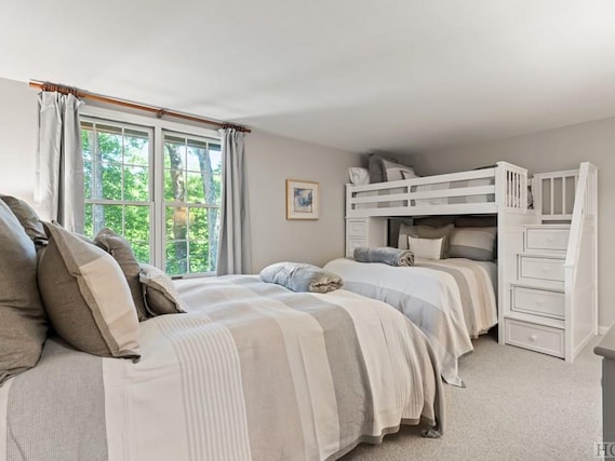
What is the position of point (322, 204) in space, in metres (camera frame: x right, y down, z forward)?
(0.20, -0.33, 4.09)

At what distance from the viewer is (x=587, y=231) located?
2.87m

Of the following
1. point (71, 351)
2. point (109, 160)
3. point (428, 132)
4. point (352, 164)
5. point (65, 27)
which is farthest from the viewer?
point (352, 164)

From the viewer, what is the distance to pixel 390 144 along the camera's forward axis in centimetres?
402

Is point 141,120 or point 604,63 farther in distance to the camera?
point 141,120

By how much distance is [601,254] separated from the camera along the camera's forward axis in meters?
3.07

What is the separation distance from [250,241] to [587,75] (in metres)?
3.07

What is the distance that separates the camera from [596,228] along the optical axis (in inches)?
120

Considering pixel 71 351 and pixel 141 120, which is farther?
pixel 141 120

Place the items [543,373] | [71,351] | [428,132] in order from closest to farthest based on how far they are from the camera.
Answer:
[71,351] < [543,373] < [428,132]

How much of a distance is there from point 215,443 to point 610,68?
122 inches

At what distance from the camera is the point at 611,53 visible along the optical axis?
1864mm

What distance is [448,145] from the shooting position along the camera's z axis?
407cm

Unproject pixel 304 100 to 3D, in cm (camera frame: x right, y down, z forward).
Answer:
(-2, -110, 269)

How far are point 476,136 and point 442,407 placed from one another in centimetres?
311

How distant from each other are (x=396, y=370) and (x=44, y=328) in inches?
54.7

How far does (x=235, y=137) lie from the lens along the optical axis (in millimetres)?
3280

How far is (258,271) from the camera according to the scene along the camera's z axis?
353cm

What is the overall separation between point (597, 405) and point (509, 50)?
220cm

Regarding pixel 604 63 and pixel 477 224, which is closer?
pixel 604 63

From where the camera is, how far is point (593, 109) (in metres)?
2.77

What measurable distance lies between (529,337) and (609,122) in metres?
2.23

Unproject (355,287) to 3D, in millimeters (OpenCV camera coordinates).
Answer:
(437, 521, 2872)
